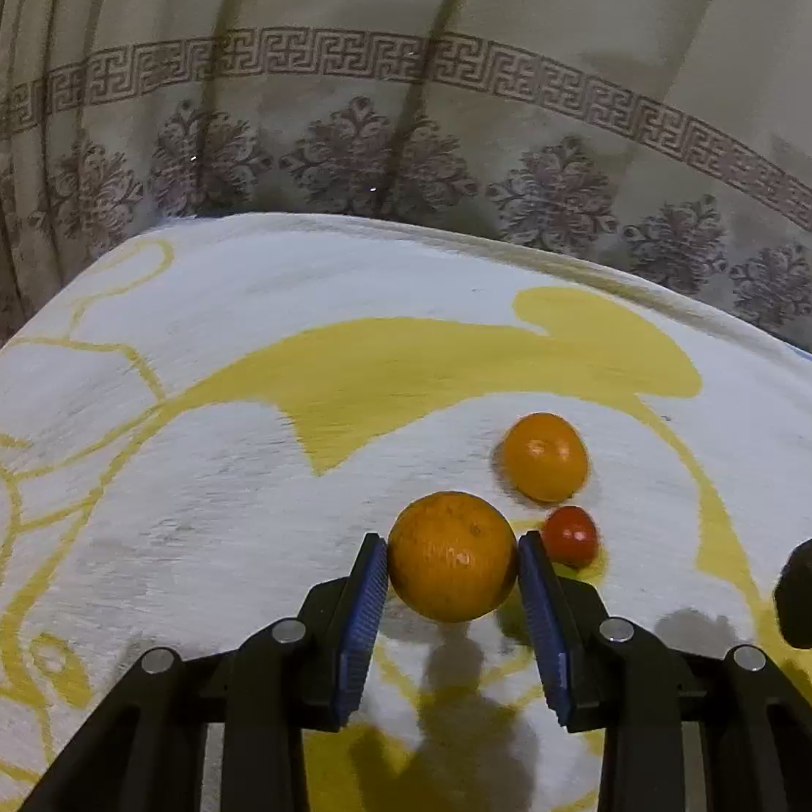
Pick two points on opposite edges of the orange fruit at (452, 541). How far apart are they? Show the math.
Real span ≈ 3.7 cm
Edges: (452, 491), (452, 621)
Span in the image = 621 - 491 = 130 px
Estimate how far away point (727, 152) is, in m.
0.326
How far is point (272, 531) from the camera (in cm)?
15.7
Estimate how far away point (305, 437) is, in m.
0.189
